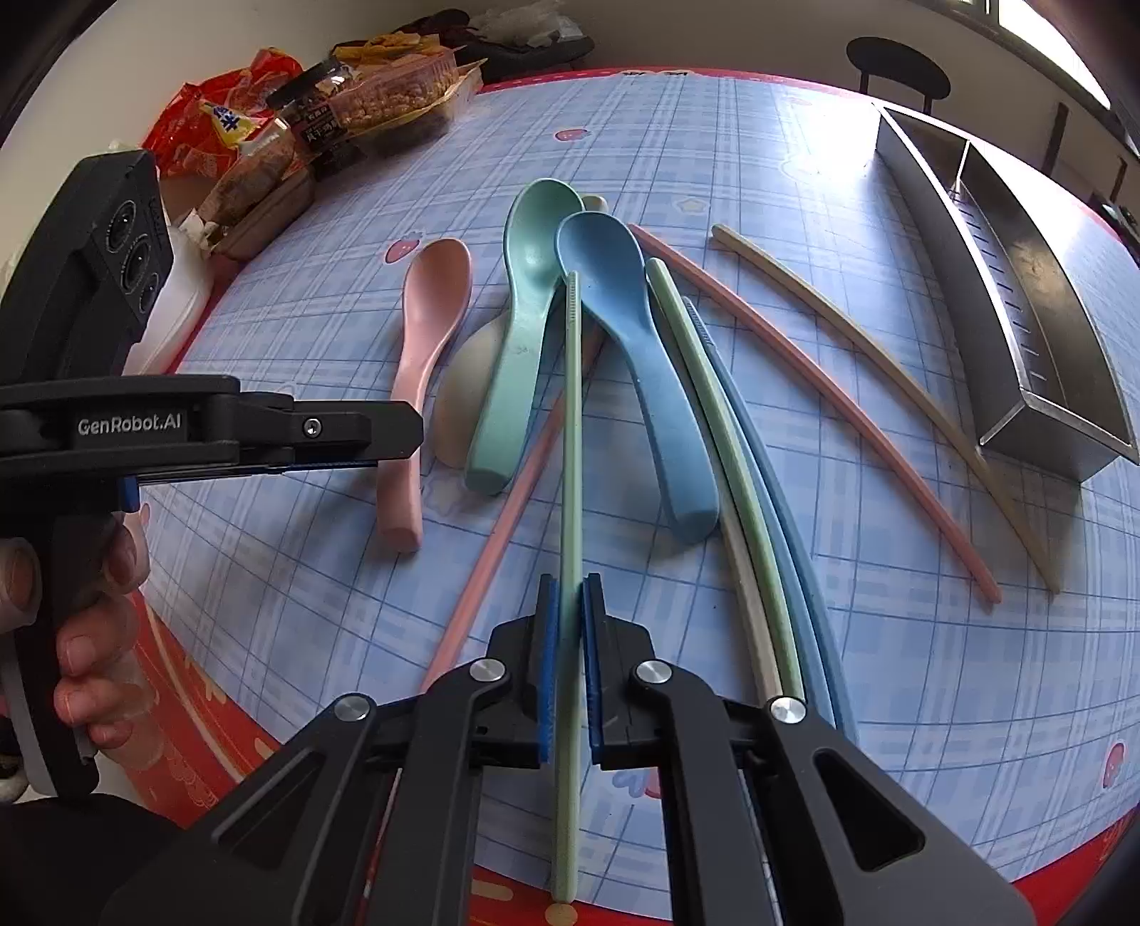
From the camera's view, does the blue spoon @ [640, 357] sit to the right or to the left of the beige spoon @ [464, 398]?
right

Which side is the blue spoon @ [640, 357] on compared to the pink spoon @ [420, 363] in the image, right or left?
right

i want the blue spoon @ [640, 357] where the green spoon @ [523, 313] is. how far left/right, up/down and forward/back in camera terms?
left 1.6 inches / up 0.8 inches / forward 0.6 inches

